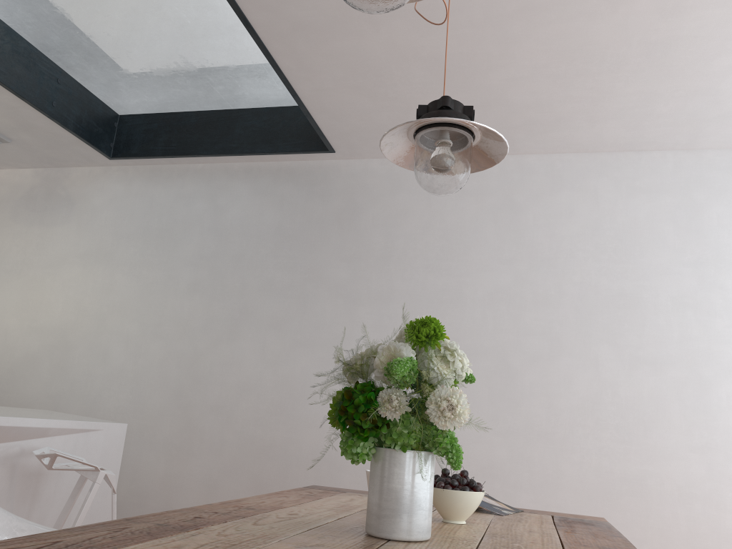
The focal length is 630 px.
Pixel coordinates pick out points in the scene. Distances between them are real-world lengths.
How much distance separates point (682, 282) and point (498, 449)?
1.24 m

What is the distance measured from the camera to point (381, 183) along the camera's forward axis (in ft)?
12.2

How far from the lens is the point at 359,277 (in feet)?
11.8

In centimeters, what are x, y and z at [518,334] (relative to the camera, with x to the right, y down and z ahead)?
(79, 31, 330)

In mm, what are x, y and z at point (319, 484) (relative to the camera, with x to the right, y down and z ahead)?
(-244, 1110, 3354)

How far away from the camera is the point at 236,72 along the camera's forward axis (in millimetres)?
3529

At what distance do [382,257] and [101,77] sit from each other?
6.41 ft

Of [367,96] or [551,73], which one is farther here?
[367,96]

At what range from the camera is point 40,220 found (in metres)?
4.26

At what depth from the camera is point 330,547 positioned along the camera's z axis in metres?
1.08

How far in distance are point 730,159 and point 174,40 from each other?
2.93 metres

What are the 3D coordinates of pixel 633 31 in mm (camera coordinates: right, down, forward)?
(1029, -935, 2436)

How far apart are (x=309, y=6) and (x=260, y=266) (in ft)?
5.56

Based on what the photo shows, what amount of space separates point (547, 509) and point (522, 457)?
0.26 metres

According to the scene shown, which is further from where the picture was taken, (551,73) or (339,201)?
(339,201)

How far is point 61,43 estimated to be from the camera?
339cm

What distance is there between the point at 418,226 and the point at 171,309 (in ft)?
5.17

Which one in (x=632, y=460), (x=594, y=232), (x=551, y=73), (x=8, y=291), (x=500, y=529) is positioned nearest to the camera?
(x=500, y=529)

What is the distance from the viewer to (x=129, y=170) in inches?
165

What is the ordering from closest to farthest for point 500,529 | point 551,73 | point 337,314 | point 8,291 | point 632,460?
1. point 500,529
2. point 551,73
3. point 632,460
4. point 337,314
5. point 8,291

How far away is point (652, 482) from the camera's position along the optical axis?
9.76 ft

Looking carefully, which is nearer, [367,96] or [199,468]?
[367,96]

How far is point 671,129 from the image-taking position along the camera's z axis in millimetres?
3134
